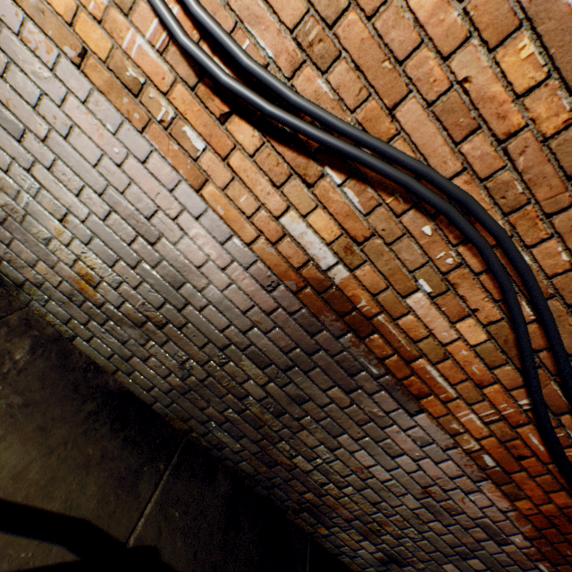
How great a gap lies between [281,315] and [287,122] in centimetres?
84

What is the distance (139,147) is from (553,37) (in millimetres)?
1402

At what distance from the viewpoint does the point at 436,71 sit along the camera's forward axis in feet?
2.89

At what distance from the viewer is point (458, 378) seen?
139 centimetres

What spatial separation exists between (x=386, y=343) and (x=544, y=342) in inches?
25.0

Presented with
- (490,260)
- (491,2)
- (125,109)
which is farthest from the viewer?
(125,109)

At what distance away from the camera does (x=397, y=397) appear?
151cm

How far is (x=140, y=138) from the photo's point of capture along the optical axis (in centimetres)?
118

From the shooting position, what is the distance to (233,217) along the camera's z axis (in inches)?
49.4

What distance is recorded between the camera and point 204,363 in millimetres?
1645

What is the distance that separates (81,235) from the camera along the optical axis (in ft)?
4.69

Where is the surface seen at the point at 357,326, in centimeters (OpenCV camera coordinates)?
(35, 20, 137)

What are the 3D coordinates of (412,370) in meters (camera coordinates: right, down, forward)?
(0.63, 0.42, 1.42)

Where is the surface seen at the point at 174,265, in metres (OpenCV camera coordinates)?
(-0.55, -0.10, 1.41)

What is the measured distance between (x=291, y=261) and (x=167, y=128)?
738 millimetres

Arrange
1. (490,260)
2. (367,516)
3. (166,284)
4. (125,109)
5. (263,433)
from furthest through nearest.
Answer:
(367,516), (263,433), (166,284), (125,109), (490,260)

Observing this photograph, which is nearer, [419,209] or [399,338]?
[419,209]

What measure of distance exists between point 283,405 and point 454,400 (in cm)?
90

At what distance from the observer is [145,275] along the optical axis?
1465 mm

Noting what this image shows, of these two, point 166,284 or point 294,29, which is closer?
point 294,29

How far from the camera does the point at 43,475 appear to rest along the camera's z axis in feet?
4.30

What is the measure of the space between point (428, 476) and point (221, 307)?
160 centimetres

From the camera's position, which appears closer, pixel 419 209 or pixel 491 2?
pixel 491 2
